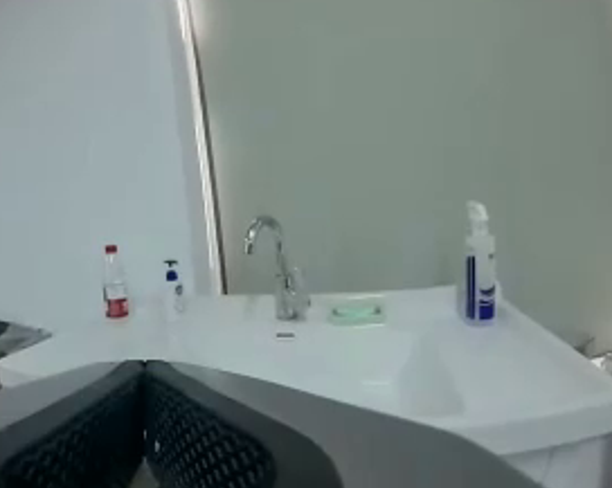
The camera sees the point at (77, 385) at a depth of 7.4 centimeters.
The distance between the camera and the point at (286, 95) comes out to 104.0 centimeters.
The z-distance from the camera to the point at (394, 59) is 100.8 centimeters.
